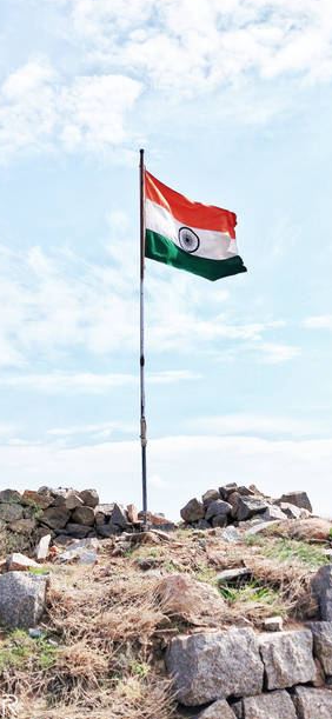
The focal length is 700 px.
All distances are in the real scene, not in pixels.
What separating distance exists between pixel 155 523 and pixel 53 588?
5.22m

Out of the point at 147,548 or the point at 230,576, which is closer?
the point at 230,576

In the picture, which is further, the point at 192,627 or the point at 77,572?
the point at 77,572

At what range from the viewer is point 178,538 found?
853 cm

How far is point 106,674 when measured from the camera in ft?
17.8

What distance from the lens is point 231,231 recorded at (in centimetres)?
1181

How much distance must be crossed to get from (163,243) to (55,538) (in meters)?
5.33

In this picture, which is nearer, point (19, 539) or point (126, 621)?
point (126, 621)

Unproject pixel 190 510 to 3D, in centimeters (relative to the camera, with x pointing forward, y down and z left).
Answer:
(1160, 250, -40)

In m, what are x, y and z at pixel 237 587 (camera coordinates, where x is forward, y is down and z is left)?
(6.55, 2.14, -0.67)

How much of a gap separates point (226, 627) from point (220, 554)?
1544 millimetres

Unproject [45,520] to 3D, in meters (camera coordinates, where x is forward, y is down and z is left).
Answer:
(12.18, 2.81, 2.10)

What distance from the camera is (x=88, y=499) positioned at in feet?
40.3

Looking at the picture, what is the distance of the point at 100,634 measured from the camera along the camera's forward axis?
18.8ft

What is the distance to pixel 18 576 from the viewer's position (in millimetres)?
6143

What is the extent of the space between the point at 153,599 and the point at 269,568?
130cm

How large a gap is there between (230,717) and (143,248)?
6556mm

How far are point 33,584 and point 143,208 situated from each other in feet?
19.6

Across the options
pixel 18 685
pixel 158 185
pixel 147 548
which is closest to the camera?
pixel 18 685

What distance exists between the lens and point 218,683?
5377 mm

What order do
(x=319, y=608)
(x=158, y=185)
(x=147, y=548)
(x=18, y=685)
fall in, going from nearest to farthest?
(x=18, y=685), (x=319, y=608), (x=147, y=548), (x=158, y=185)

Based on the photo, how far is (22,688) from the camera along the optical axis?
17.3ft

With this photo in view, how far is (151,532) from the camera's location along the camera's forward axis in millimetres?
8304
